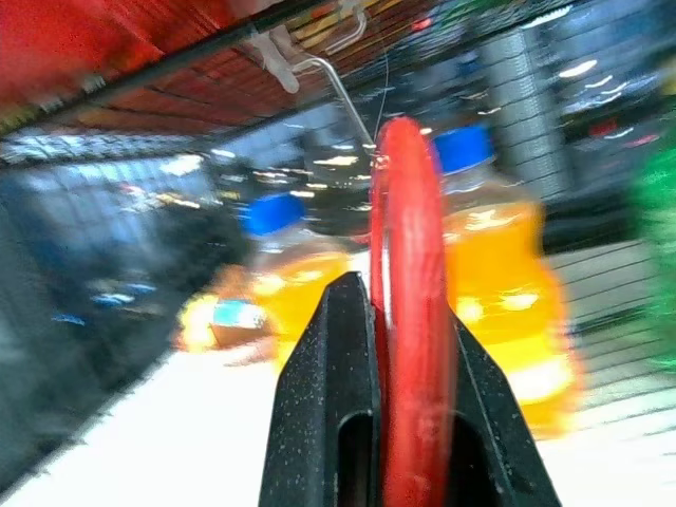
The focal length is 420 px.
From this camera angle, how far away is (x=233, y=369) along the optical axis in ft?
1.46

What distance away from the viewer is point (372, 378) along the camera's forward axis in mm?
63

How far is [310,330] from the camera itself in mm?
76

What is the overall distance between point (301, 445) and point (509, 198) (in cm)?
16.5

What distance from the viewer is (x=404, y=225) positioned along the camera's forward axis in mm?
61

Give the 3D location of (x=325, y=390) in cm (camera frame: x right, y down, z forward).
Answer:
(-0.2, 2.0, 6.1)

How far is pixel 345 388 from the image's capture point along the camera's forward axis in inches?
2.41

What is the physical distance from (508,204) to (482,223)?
0.053 feet

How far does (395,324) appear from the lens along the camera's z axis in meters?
0.06

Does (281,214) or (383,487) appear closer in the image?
(383,487)

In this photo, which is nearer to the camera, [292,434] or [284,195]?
[292,434]

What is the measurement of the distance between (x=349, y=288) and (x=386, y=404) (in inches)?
1.05

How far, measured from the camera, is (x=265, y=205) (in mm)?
225

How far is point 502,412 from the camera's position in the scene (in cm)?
6.3

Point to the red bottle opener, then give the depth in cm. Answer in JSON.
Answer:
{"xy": [412, 265], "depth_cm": 6.0}

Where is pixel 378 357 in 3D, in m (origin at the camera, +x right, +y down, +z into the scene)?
(0.006, 0.017, 0.067)

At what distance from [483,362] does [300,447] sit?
0.113ft
